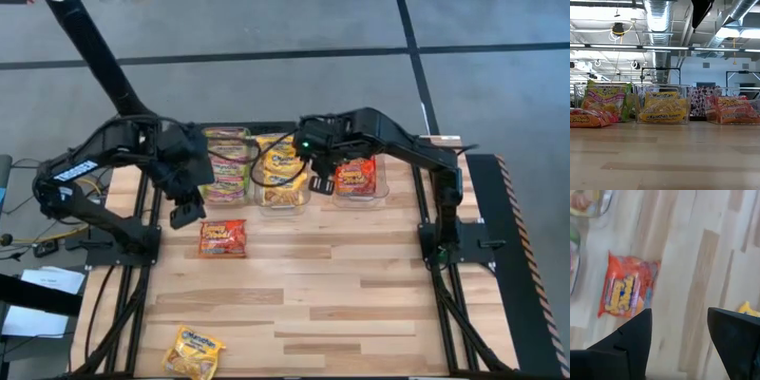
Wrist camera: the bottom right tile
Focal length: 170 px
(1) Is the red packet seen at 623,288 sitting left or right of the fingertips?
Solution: My answer: left.
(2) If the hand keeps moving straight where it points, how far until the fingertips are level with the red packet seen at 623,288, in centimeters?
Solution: About 24.1 cm along the axis.
